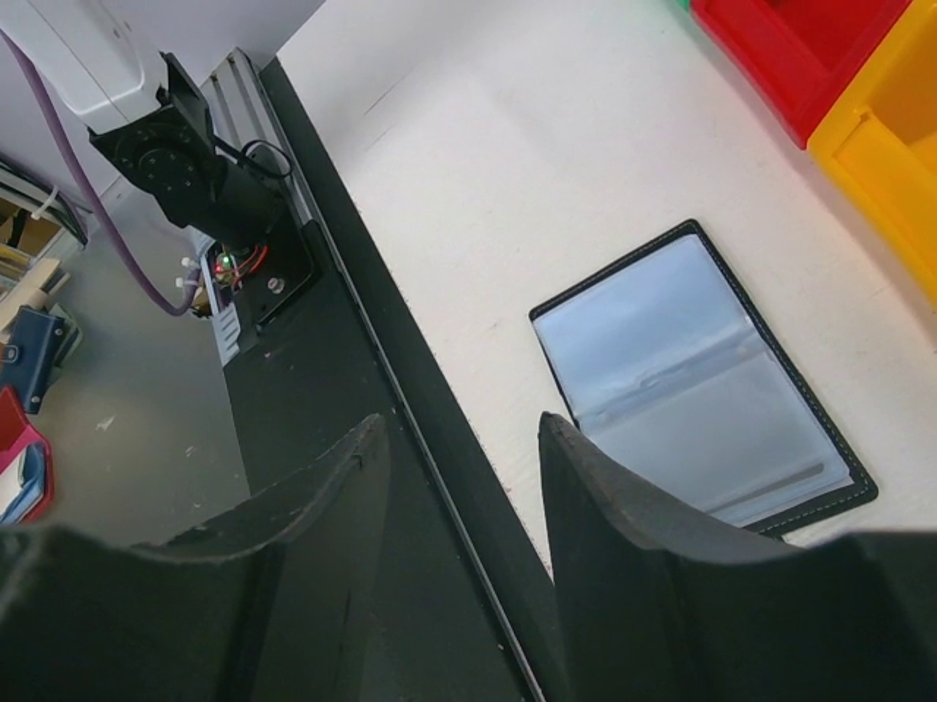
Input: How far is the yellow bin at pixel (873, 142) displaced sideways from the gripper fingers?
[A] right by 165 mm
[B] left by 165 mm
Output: A
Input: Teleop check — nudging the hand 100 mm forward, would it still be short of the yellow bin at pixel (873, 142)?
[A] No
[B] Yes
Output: B
